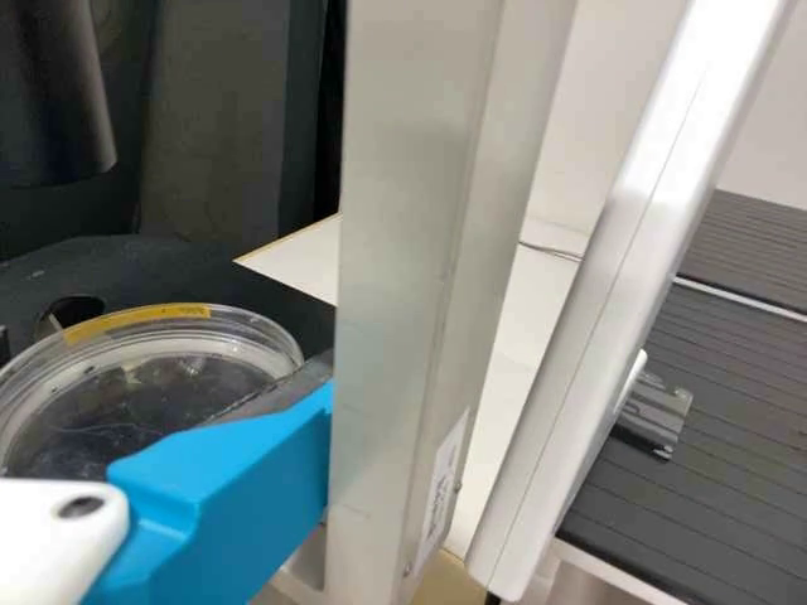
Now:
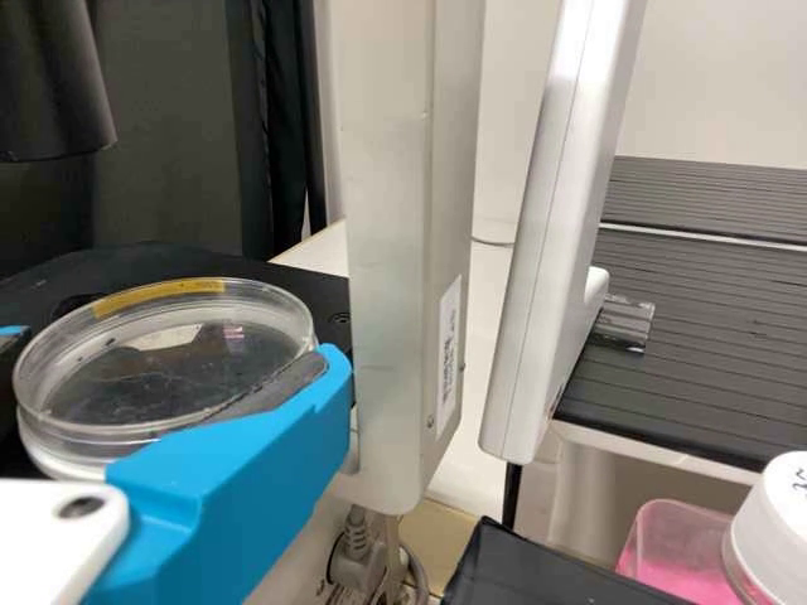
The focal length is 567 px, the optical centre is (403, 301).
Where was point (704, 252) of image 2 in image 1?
[757, 327]
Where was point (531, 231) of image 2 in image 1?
[562, 358]
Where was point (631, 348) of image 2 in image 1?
[656, 451]
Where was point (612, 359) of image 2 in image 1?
[632, 463]
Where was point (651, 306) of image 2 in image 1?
[688, 398]
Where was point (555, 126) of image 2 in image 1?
[612, 249]
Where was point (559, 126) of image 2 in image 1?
[617, 250]
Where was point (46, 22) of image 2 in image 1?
[37, 34]
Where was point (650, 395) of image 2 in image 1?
[667, 521]
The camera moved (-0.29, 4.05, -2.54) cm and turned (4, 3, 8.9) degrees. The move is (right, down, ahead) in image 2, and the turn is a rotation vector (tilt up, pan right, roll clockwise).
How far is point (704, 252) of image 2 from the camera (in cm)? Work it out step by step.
In image 1: (757, 327)
Lens distortion: small
With the camera's turn undone = (757, 327) rotated by (-4, -3, -8.9) degrees = (721, 314)
Parallax in y = 314 - 252 = 62 px
Pixels from centre = 314 - 301 = 13 px
Depth = (focal length * move down - pixels from centre * move ahead) / parallax = (567 * 4.05 - 13 * (-2.54)) / 62 = (2296.35 - (-33.02)) / 62 = 2329.37 / 62 = 37.6 cm
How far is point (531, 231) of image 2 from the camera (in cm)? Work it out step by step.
In image 1: (562, 358)
Lens distortion: small
With the camera's turn undone = (562, 358) rotated by (-4, -3, -8.9) degrees = (542, 374)
Parallax in y = 374 - 231 = 143 px
Pixels from centre = 374 - 301 = 73 px
Depth = (focal length * move down - pixels from centre * move ahead) / parallax = (567 * 4.05 - 73 * (-2.54)) / 143 = (2296.35 - (-185.42)) / 143 = 2481.77 / 143 = 17.4 cm
